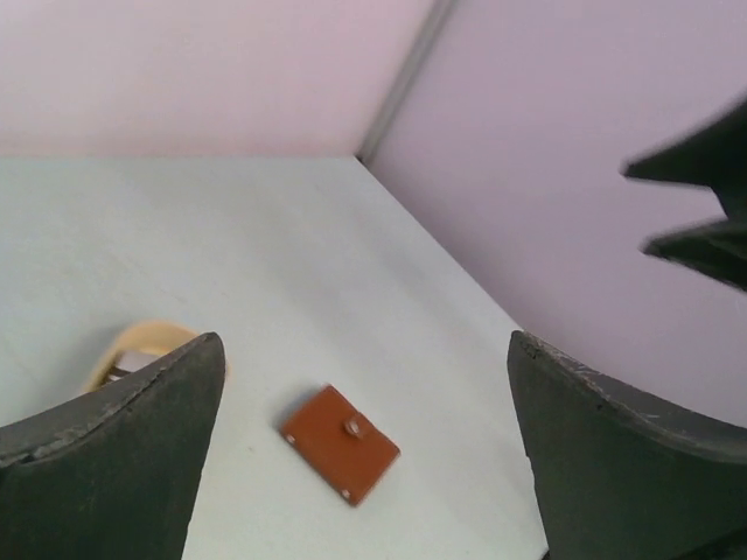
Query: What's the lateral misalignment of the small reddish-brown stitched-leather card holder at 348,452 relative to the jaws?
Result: 0.020 metres left
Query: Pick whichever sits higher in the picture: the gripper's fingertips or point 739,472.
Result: the gripper's fingertips
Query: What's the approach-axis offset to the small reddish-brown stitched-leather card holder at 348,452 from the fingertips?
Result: 0.101 metres
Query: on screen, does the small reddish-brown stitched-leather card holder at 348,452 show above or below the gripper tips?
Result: below
